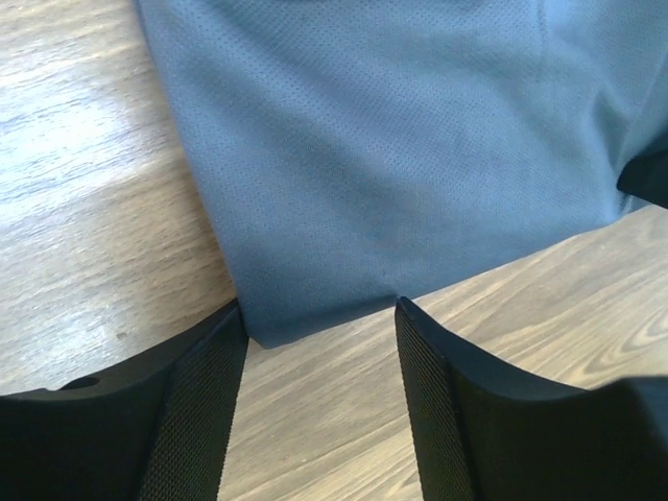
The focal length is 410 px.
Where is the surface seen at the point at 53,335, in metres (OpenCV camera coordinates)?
(-0.093, 0.026, 0.133)

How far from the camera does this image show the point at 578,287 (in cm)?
21.5

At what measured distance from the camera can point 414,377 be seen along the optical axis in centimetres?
11.1

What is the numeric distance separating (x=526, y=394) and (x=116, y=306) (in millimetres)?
127

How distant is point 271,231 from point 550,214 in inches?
4.79

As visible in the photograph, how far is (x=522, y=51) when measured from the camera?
14.6 cm

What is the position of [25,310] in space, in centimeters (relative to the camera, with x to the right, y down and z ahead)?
(-9.8, 1.7, 12.7)

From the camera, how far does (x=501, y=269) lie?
0.192 meters

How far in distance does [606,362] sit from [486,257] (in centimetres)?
13.7

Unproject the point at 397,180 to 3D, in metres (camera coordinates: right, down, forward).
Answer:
(0.022, -0.027, 0.146)

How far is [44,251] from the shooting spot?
0.408 ft

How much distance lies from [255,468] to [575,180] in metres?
0.188

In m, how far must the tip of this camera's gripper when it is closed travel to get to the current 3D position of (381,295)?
0.027

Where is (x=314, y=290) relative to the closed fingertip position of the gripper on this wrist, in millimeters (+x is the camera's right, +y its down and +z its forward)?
(-2, -6, 1)

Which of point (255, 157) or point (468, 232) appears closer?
point (255, 157)

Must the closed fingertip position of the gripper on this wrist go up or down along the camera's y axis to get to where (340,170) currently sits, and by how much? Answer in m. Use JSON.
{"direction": "up", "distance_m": 0.048}

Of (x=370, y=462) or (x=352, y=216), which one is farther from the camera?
(x=370, y=462)

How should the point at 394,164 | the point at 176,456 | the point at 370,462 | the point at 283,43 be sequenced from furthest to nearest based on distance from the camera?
the point at 370,462
the point at 394,164
the point at 283,43
the point at 176,456

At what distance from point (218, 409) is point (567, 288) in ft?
0.608

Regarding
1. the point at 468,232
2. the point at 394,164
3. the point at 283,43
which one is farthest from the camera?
the point at 468,232

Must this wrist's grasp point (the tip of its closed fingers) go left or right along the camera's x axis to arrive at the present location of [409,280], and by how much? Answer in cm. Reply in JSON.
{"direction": "right", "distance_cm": 3.6}

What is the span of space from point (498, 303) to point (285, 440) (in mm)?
118

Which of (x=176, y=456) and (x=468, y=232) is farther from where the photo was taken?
(x=468, y=232)

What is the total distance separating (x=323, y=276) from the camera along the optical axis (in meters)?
0.149

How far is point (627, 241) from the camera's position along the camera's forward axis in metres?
0.218

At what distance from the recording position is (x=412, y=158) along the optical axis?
0.147 meters

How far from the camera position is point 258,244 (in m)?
0.138
